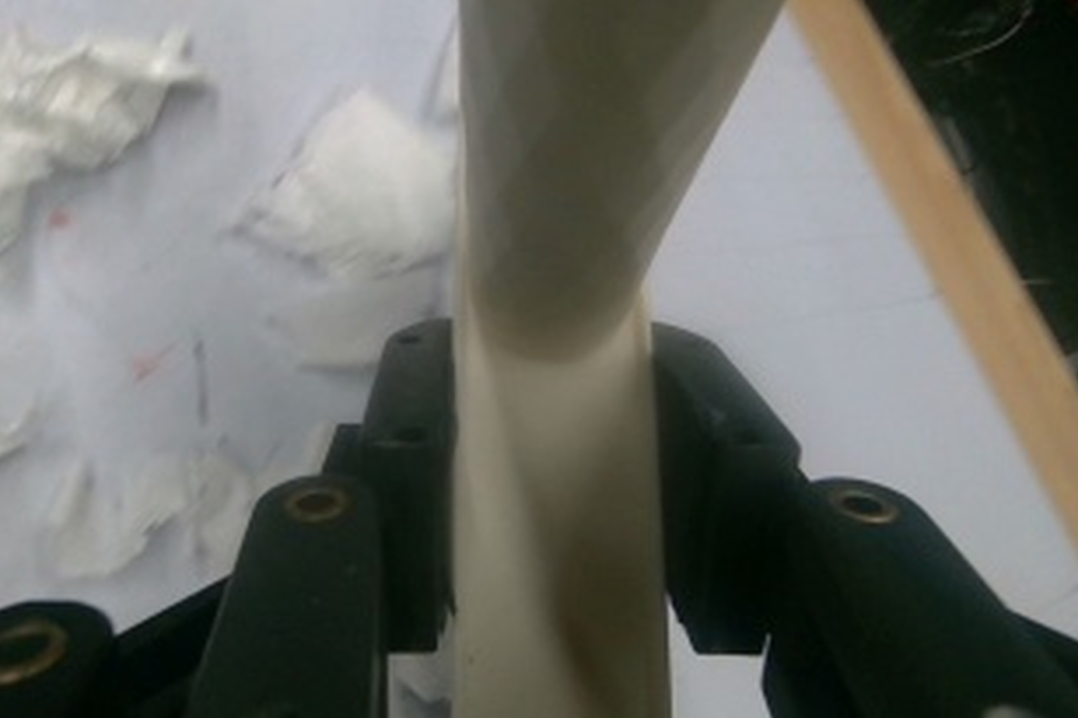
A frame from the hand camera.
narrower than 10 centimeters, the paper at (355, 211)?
Yes
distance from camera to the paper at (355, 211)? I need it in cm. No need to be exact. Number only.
22
